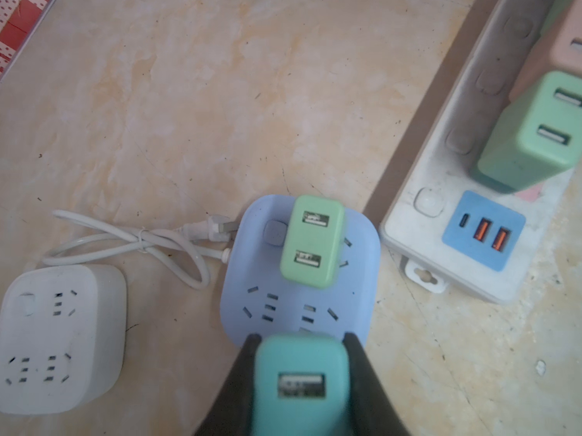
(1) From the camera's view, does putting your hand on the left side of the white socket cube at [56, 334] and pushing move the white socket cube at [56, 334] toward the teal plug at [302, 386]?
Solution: yes
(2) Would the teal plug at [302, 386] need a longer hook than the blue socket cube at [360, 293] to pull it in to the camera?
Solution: no
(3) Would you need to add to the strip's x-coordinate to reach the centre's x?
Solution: no
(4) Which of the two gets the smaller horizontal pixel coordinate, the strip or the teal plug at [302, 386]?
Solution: the teal plug
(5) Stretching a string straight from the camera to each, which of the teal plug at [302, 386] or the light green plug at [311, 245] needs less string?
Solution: the teal plug
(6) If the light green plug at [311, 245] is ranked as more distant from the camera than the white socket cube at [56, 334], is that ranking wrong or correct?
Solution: wrong
